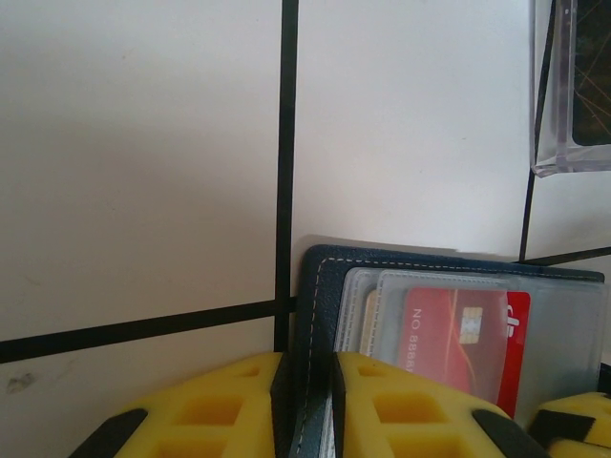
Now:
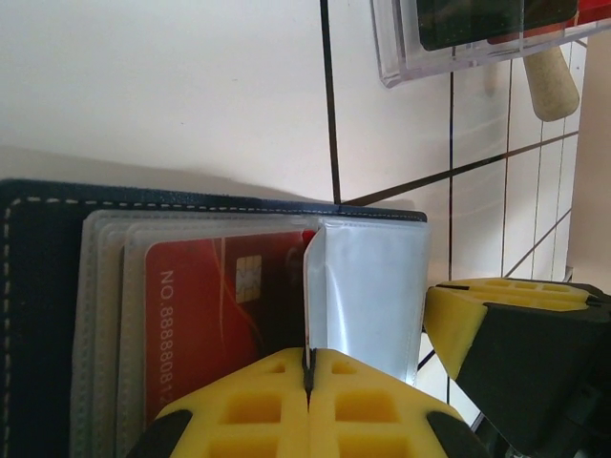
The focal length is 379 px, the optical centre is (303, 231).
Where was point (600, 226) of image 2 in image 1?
out of view
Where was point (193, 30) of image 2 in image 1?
[443, 96]
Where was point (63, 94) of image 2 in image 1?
[353, 142]
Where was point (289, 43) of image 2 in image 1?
[510, 109]
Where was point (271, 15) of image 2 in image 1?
[501, 85]
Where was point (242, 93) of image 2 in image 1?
[467, 151]
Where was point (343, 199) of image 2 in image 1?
[527, 257]
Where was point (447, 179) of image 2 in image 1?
out of view
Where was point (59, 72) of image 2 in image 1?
[355, 125]
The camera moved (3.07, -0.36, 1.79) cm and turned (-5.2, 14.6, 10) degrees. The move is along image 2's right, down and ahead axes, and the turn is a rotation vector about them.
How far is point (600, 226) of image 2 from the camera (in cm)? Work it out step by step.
Same point in image 1: out of view, so can't triangulate
Depth ≈ 52.6 cm
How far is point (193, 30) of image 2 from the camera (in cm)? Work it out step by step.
Same point in image 1: (443, 96)
Lens distortion: small
Without the rotation = (443, 96) rotated by (5.2, -14.6, -10) degrees = (317, 50)
Parallax in x = 317 - 193 = 124 px
Pixels from centre = 317 - 303 = 14 px
Depth = (focal length * move right - pixels from centre * move ahead) / parallax = (379 * 3.07 - 14 * 1.79) / 124 = (1163.53 - 25.06) / 124 = 1138.47 / 124 = 9.2 cm
